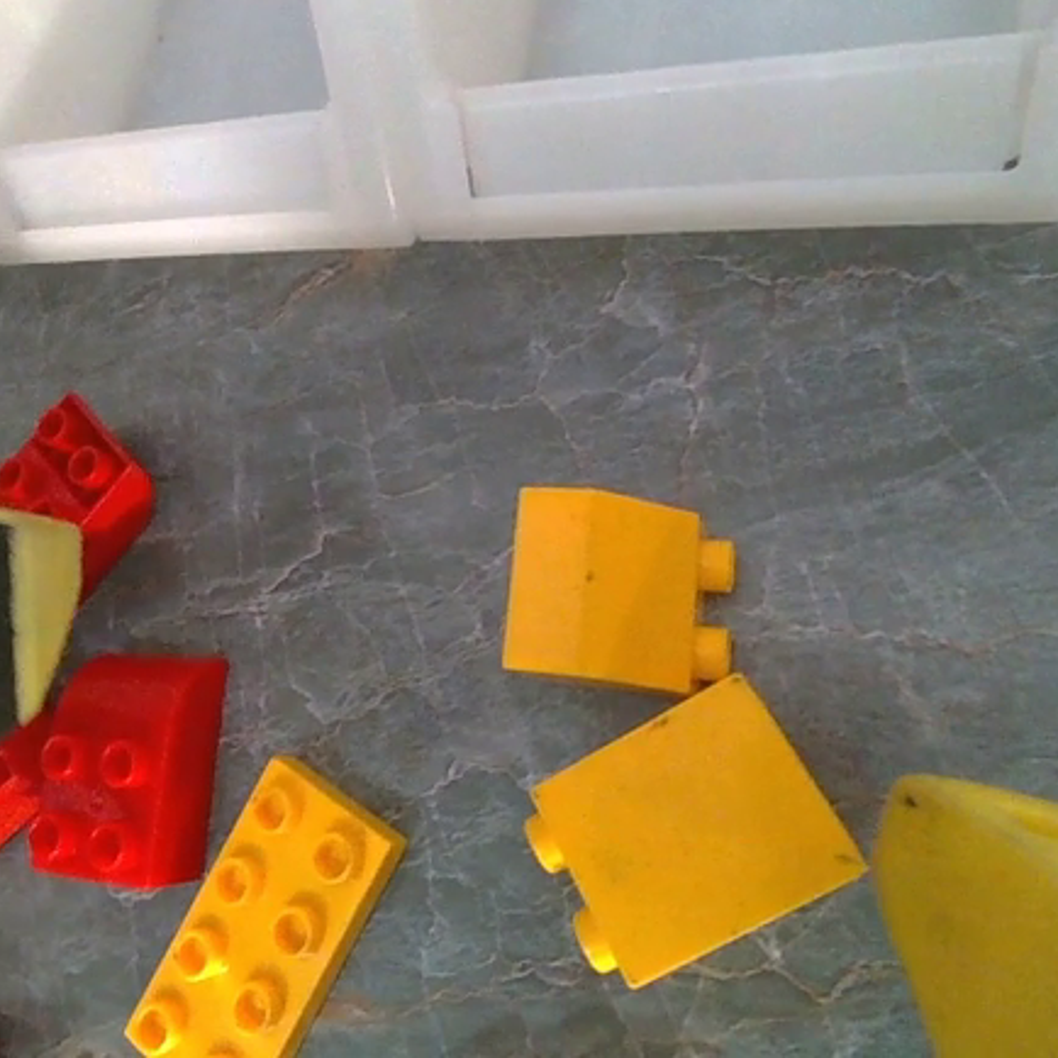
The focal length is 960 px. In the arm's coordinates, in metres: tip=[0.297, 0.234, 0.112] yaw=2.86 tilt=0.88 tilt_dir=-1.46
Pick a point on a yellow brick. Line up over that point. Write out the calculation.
Yellow brick: pixel (610, 569)
Going straight down, the gripper lands at: (573, 814)
Gap right in the image ≈ 0.009 m
Gap up in the image ≈ 0.039 m
Image right, in the arm's axes = (cos(yaw), sin(yaw)) = (cos(2.86), sin(2.86)) = (-0.961, 0.278)
Image up, in the arm's axes = (-sin(yaw), cos(yaw)) = (-0.278, -0.961)
Move = gap right · image right + gap up · image up = 0.009 · (-0.961, 0.278) + 0.039 · (-0.278, -0.961) = (-0.019, -0.035) m
New position = tip + move = (0.297, 0.234) + (-0.019, -0.035) = (0.278, 0.199) m
Length of the move = √((-0.019)² + (-0.035)²) = 0.040 m
Lined up already (within 0.02 m)? 0.040 ≥ 0.02, so no
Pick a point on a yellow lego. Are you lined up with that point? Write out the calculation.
Yellow lego: pixel (305, 861)
Going straight down, the gripper lands at: (573, 814)
Gap right in the image ≈ -0.059 m
Gap up in the image ≈ -0.010 m
Image right, in the arm's axes = (cos(yaw), sin(yaw)) = (cos(2.86), sin(2.86)) = (-0.961, 0.278)
Image up, in the arm's axes = (-sin(yaw), cos(yaw)) = (-0.278, -0.961)
Move = gap right · image right + gap up · image up = -0.059 · (-0.961, 0.278) + (-0.010) · (-0.278, -0.961) = (0.059, -0.007) m
New position = tip + move = (0.297, 0.234) + (0.059, -0.007) = (0.356, 0.227) m
Length of the move = √(0.059² + (-0.007)²) = 0.059 m
Lined up (within 0.02 m)? 0.059 ≥ 0.02, so no
